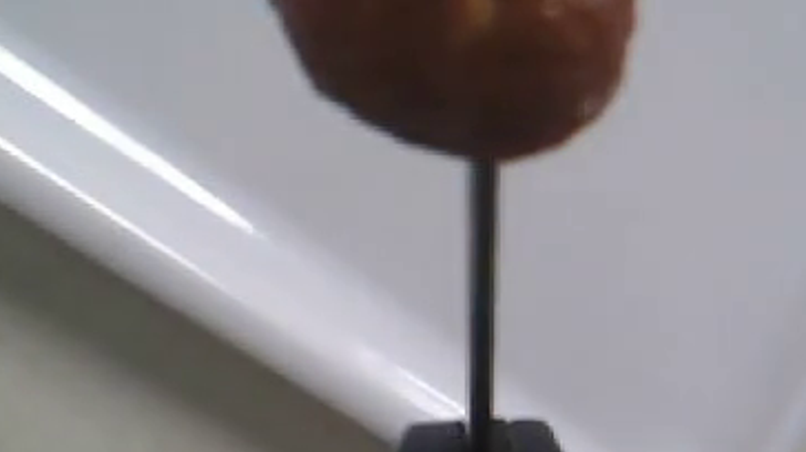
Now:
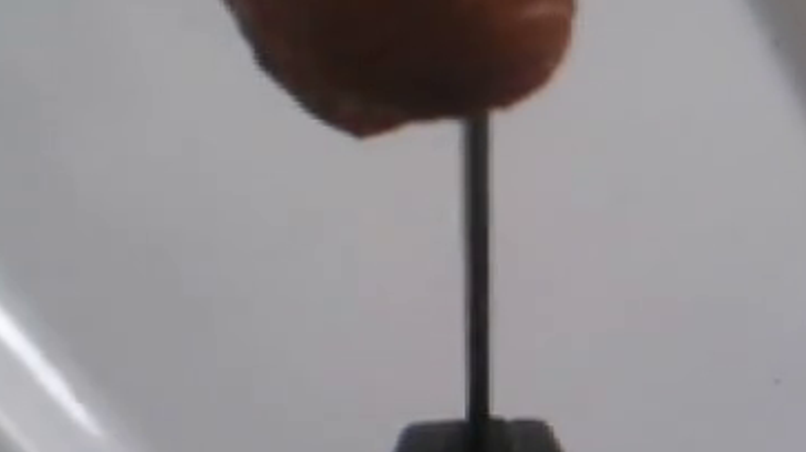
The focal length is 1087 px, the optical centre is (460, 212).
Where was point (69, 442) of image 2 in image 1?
[60, 138]
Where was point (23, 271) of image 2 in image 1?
out of view
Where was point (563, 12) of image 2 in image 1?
moved
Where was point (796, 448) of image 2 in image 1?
out of view
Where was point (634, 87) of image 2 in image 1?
out of view
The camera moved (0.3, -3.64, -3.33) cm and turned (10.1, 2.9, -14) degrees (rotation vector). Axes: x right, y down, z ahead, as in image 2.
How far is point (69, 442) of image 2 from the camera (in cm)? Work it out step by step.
Match in image 1: (60, 138)
Lens distortion: small
Without the rotation = (60, 138) rotated by (-10.1, -2.9, 14) degrees = (6, 226)
Shift in y = 226 - 442 = -216 px
Pixels from centre = 226 - 212 = 14 px
Depth = (focal length * move down - pixels from centre * move ahead) / shift = (1087 * (-3.64) - 14 * (-3.33)) / (-216) = (-3956.68 - (-46.62)) / (-216) = -3910.06 / (-216) = 18.1 cm
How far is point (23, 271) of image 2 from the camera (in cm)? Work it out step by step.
Match in image 1: out of view, so can't triangulate
Depth by eye ≈ 18.2 cm
